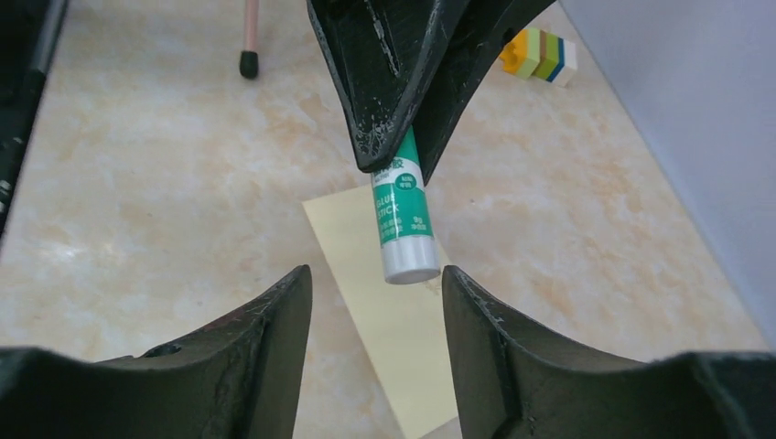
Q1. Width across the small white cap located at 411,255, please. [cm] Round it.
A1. 2 cm

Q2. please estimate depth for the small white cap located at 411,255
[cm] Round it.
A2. 13 cm

